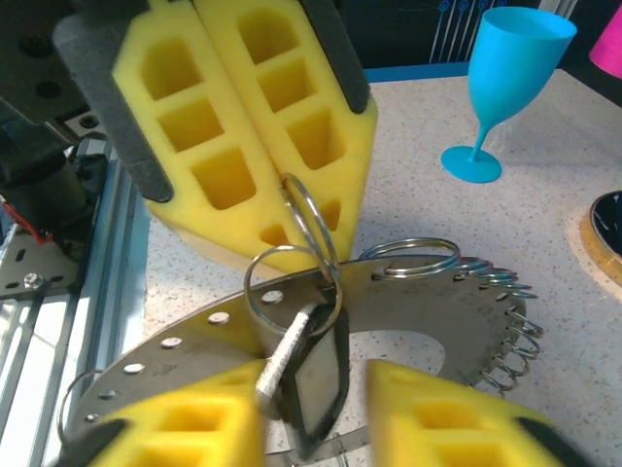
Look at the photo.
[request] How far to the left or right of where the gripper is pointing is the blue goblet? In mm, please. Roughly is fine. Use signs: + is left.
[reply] -181
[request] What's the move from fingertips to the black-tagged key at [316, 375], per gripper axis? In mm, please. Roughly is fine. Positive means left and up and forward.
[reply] [0, 7, -6]
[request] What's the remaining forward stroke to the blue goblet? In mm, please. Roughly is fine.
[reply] 305
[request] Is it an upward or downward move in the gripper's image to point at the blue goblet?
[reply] up
